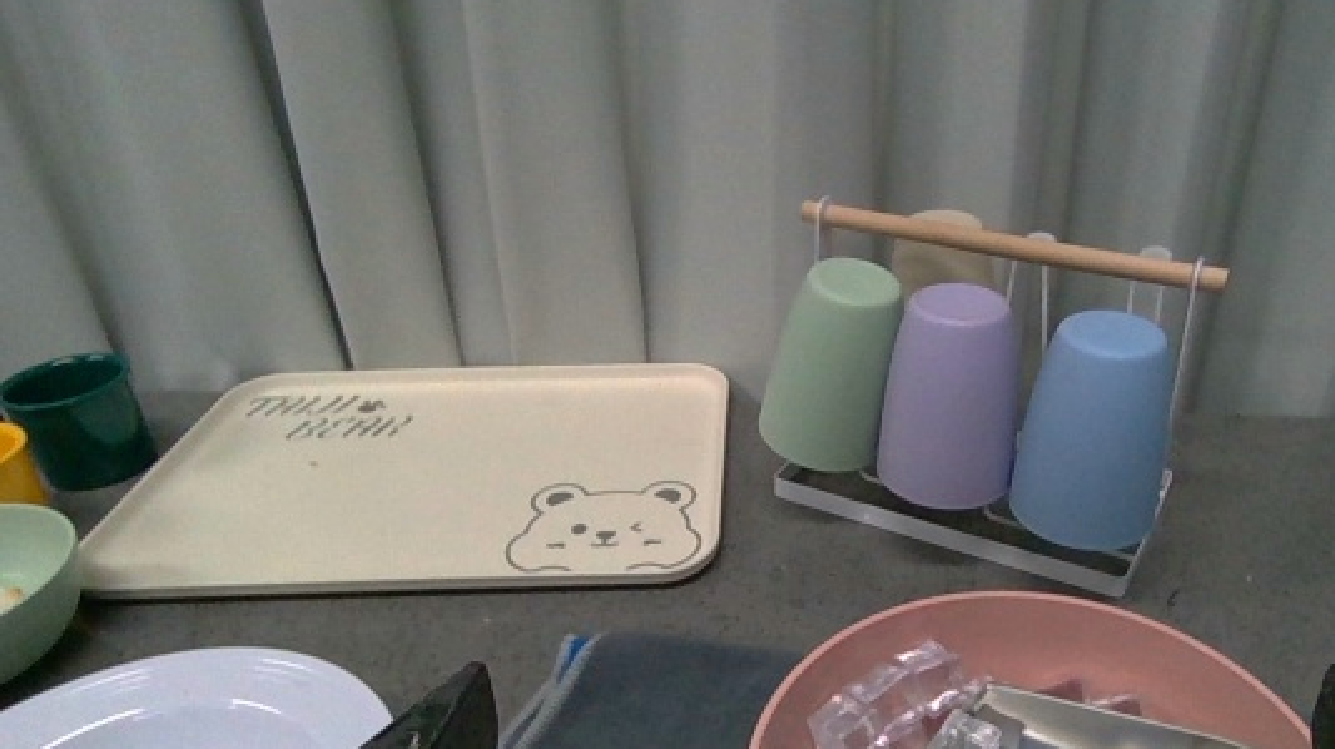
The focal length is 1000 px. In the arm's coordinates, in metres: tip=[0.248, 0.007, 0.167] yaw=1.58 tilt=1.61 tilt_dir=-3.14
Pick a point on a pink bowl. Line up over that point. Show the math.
Pink bowl: pixel (827, 730)
Going straight down, the gripper lands: below the image
Error right in the image ≈ -0.004 m
Error up in the image ≈ 0.211 m
Image right, in the arm's axes = (cos(yaw), sin(yaw)) = (cos(1.58), sin(1.58)) = (-0.009, 1.000)
Image up, in the arm's axes = (-sin(yaw), cos(yaw)) = (-1.000, -0.009)
Move = error right × image right + error up × image up = -0.004 × (-0.009, 1.000) + 0.211 × (-1.000, -0.009) = (-0.211, -0.006) m
Goal = tip + move = (0.248, 0.007) + (-0.211, -0.006) = (0.037, 0.001) m
Length of the move = √((-0.211)² + (-0.006)²) = 0.211 m
Lined up before moving (within 0.02 m)? 0.211 ≥ 0.02, so no
